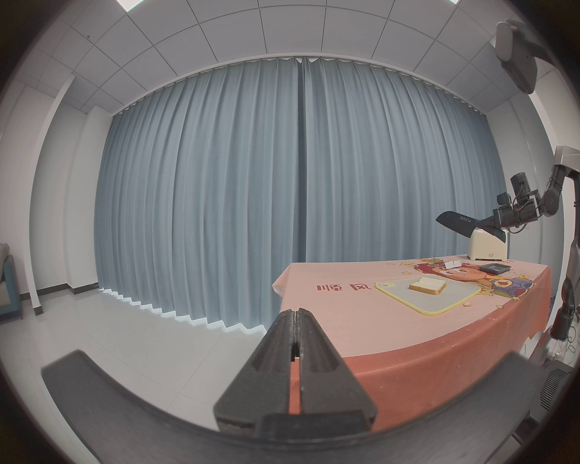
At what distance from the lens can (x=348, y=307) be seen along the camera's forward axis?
281 millimetres

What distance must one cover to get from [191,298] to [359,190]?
171.8cm

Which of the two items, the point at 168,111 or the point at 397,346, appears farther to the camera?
the point at 168,111

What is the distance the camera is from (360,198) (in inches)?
45.64

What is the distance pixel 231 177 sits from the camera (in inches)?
47.84

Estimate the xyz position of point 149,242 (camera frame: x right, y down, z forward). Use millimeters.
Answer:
(-1395, 98, 1236)

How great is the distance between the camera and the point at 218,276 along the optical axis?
4.074 ft

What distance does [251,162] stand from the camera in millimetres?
1192

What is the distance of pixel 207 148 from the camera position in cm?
119.1

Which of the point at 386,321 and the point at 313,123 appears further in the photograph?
the point at 313,123

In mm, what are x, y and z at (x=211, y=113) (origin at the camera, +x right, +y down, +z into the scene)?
(-775, -1170, 1218)

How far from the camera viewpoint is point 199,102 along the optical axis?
1205 millimetres

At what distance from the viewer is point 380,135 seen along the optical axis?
1133mm

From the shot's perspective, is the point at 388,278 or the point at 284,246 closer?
the point at 388,278

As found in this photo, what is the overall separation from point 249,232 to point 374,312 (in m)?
1.087

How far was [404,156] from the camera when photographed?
1.122 metres

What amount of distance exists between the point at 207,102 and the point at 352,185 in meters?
1.663

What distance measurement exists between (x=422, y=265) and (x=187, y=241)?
1.619m

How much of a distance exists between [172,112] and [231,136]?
0.893 m

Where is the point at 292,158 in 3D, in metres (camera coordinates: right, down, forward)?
(0.022, -0.574, 1.160)

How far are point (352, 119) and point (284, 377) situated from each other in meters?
1.608

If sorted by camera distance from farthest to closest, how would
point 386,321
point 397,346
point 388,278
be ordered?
point 388,278 → point 386,321 → point 397,346

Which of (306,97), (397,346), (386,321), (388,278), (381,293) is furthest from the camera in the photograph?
(306,97)
